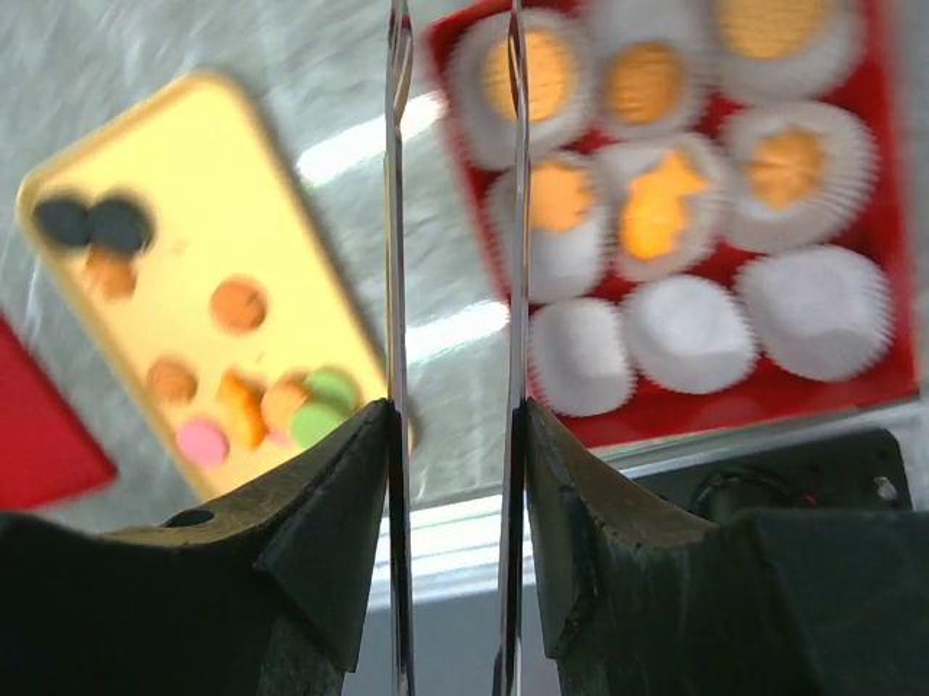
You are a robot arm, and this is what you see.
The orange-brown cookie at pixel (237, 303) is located 12.7 in from the end effector's fingertips.
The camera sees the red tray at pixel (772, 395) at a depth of 13.1 in.
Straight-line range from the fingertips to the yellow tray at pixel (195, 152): 13.3 in.
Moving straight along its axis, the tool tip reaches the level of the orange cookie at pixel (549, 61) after 9.3 in.
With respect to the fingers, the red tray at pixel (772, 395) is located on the right.
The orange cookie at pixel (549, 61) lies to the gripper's right.
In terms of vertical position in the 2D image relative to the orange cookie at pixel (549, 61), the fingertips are further down.
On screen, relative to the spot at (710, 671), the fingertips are higher.
